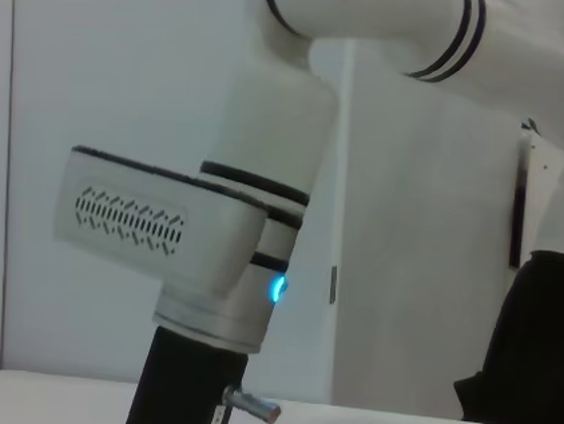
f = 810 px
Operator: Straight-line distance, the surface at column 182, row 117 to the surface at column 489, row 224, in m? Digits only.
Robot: 1.152
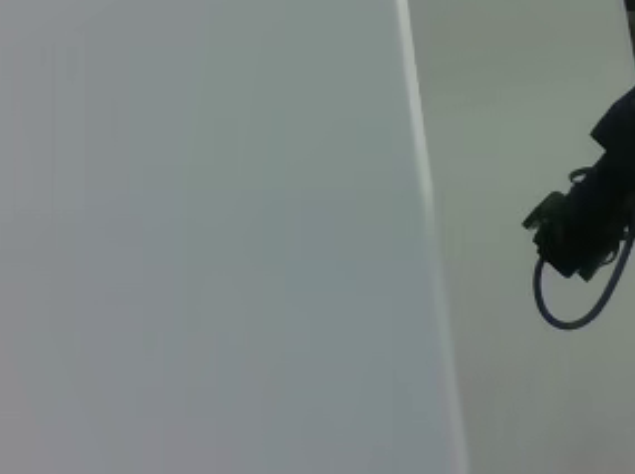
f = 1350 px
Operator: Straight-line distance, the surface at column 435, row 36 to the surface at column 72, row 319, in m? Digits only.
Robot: 1.275
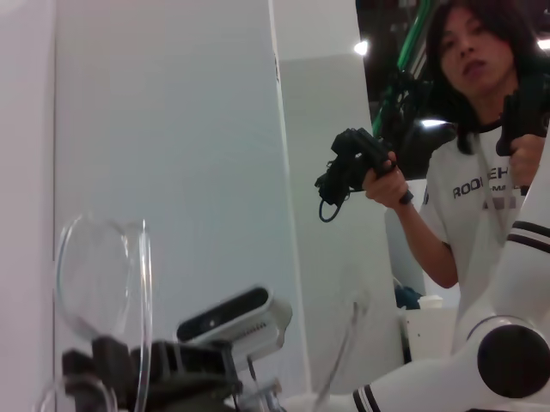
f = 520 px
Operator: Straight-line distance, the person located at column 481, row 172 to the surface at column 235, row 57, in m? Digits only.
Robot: 0.525
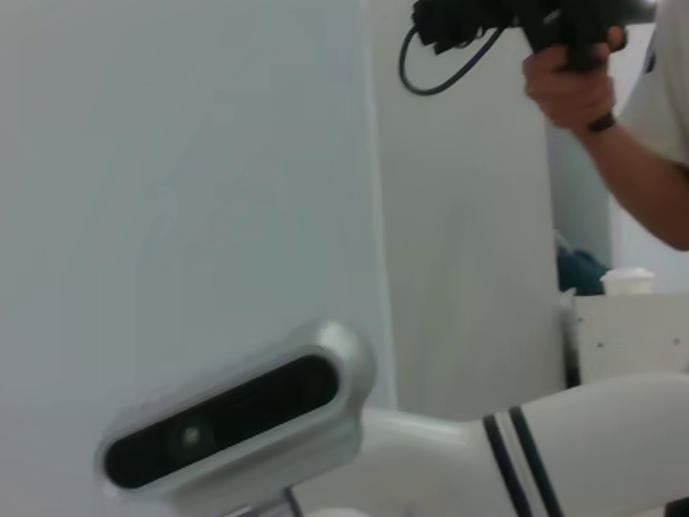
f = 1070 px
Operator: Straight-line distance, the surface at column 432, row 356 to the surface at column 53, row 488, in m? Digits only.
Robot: 1.083
